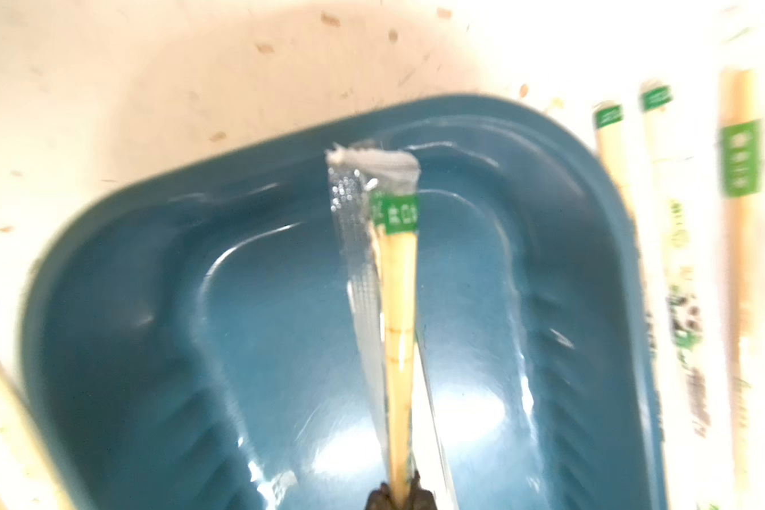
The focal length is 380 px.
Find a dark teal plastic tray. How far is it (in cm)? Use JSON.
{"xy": [195, 386], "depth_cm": 15.2}
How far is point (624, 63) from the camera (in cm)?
14.9
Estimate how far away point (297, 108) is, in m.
0.145
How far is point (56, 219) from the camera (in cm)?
14.8
